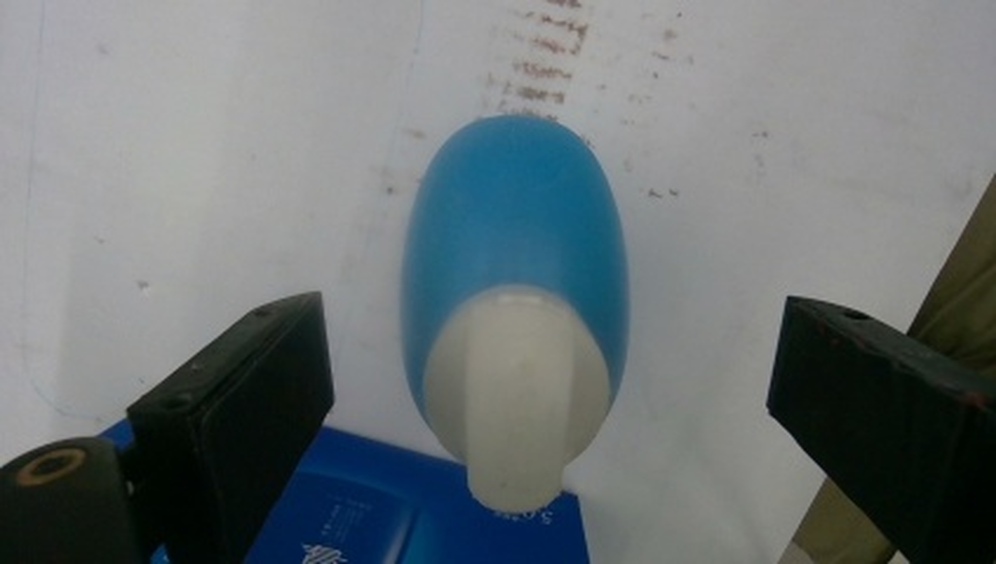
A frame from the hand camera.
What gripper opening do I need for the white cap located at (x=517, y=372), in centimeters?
3.1

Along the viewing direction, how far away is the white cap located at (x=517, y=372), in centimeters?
8.2

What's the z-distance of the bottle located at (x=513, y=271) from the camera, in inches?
3.9

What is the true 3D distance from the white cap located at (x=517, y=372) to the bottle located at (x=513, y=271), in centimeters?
2.4

